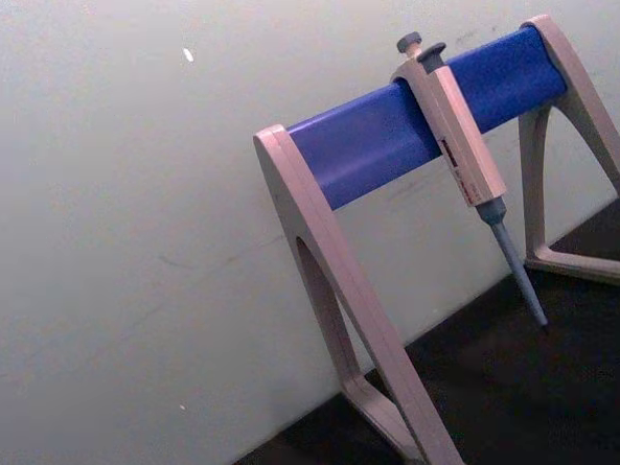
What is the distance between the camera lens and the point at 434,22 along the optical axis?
1.310 feet

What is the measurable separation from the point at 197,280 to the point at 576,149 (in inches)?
17.50

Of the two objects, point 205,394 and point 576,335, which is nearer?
point 576,335

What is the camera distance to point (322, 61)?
371 millimetres

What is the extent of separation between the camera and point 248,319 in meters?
0.392

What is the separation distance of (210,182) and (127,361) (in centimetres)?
17.4

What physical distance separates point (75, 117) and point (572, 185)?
0.515 m

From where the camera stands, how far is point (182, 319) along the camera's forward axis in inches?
14.68

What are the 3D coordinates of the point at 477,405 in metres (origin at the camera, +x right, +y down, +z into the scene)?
(0.118, 0.123, 0.290)

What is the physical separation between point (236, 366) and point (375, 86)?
0.981ft

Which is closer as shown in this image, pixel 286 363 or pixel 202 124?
pixel 202 124

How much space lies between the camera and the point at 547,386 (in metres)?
0.275

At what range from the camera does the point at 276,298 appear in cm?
39.7

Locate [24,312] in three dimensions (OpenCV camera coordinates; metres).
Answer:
(-0.229, 0.065, 0.331)

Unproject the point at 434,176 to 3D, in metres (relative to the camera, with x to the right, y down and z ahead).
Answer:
(0.130, -0.059, 0.426)

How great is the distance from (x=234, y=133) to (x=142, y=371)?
227mm

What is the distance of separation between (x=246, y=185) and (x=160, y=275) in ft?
0.355

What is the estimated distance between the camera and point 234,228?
373mm

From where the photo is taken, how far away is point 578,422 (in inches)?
9.54

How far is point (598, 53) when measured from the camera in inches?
18.24

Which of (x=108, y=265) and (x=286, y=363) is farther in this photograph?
(x=286, y=363)
